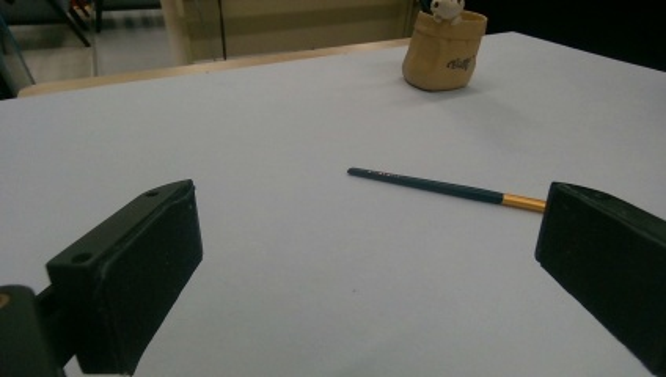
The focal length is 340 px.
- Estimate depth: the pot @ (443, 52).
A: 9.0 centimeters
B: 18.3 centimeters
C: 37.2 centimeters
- C
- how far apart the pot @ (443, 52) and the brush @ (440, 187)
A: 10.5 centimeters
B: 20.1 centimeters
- B
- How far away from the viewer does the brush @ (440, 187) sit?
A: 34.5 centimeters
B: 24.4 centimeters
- B
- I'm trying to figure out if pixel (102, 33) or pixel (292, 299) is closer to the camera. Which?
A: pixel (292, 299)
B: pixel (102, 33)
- A
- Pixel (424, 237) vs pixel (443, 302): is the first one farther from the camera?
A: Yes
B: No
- A
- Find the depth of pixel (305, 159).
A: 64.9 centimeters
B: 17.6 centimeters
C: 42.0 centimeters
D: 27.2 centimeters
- D
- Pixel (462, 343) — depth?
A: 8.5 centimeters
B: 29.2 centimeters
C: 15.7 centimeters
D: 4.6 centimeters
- C
